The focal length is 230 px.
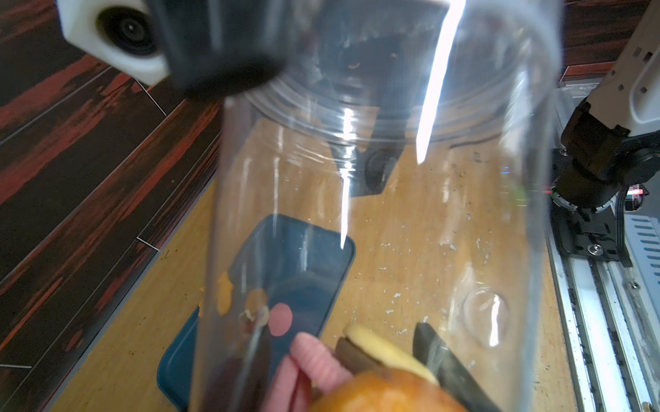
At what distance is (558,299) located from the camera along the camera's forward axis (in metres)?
0.30

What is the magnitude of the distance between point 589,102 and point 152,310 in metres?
0.72

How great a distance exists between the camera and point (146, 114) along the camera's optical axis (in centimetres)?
47.2

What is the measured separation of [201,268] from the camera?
446 millimetres

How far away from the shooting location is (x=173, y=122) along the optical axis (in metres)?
0.52

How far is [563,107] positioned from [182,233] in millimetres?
851

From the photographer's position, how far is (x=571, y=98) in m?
0.49

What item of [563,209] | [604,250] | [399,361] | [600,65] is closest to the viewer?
[399,361]

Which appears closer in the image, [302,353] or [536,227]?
[302,353]

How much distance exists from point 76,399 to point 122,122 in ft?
1.44

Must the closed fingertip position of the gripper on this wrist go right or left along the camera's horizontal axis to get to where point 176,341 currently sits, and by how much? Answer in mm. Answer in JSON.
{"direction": "left", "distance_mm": 260}

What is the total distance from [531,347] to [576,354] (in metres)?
0.05

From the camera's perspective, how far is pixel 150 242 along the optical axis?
500 millimetres

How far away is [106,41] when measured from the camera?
92mm

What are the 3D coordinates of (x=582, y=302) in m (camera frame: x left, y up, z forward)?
(-0.310, -0.112, 0.292)

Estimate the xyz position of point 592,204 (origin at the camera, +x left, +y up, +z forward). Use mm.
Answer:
(-357, 6, 324)

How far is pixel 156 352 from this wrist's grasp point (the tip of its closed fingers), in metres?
0.44

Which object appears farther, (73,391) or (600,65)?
(600,65)

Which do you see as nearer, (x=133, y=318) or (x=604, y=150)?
(x=604, y=150)

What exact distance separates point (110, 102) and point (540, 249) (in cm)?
75.4

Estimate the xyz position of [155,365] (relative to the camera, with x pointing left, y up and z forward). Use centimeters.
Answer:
(28.8, -23.1, 36.2)

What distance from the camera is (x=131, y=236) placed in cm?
46.7

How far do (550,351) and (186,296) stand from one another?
54.9 cm

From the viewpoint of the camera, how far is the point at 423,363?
0.08m

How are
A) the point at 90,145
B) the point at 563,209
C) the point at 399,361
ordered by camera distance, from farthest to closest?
the point at 90,145
the point at 563,209
the point at 399,361

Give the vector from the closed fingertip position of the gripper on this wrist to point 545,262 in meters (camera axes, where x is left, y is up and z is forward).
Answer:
(-0.296, -0.021, 0.235)

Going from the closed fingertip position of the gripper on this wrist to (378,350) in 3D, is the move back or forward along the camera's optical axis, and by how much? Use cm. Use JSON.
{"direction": "back", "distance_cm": 1.8}
